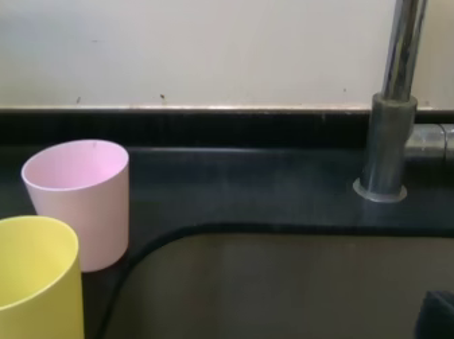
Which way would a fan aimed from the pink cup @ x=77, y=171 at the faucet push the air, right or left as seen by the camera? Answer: right
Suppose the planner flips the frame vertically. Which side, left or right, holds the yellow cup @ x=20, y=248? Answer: left
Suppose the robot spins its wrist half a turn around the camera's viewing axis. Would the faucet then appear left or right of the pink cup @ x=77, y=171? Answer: left
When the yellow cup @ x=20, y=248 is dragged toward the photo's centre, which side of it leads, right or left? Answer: right
